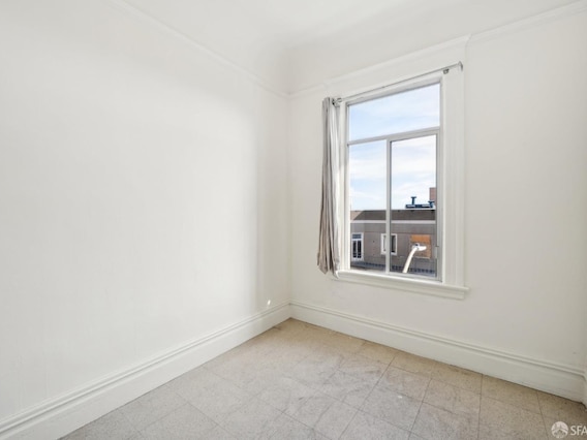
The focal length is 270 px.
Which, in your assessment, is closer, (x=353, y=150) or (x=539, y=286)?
(x=539, y=286)

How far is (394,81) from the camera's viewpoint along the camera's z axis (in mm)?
2542

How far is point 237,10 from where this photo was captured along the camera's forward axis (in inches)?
96.7

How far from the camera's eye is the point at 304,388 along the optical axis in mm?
1964

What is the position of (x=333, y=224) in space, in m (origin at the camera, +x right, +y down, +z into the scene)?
(0.42, 0.05, 2.85)

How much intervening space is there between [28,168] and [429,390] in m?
2.87

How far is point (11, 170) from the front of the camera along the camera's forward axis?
4.57 feet

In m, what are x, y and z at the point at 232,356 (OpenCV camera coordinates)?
(-0.54, 1.21, 2.39)

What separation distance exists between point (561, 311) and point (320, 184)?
7.16 feet

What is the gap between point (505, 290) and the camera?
2.09 meters

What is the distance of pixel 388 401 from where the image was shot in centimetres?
184

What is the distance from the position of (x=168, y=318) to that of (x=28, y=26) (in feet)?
6.43

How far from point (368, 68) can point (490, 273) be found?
2.13m

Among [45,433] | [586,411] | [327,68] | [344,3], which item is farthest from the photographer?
[327,68]

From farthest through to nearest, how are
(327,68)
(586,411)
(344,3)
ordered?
(327,68) → (344,3) → (586,411)

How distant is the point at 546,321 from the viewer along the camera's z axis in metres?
1.96

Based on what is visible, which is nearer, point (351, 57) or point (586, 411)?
point (586, 411)

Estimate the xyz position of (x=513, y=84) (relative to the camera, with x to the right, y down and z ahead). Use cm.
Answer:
(164, -102, 205)

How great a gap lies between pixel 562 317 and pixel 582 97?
150 cm

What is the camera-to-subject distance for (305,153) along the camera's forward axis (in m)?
3.14

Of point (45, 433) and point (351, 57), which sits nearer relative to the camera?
point (45, 433)

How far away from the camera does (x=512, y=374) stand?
2.05 meters

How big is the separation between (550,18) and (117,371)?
3.83m
